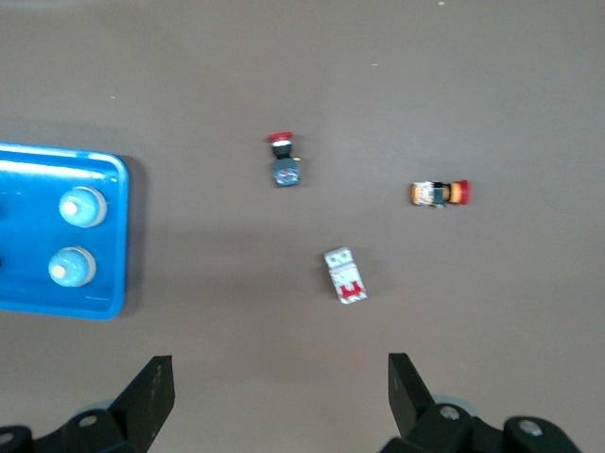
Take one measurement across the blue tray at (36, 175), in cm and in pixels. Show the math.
Physical span ≈ 26.0 cm
Opposite edges: (59, 314), (64, 149)
Span in pixels = √((64 − 59)² + (314 − 149)²) = 165 px
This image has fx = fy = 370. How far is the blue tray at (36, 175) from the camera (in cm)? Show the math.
Distance from the camera = focal length × physical span ÷ span in pixels = 370 × 26.0 ÷ 165 = 58.3 cm
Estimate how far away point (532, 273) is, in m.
0.566
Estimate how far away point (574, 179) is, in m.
0.548
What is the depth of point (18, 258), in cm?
59.8
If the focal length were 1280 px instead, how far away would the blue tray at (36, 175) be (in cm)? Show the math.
Distance from the camera = focal length × physical span ÷ span in pixels = 1280 × 26.0 ÷ 165 = 201.7 cm
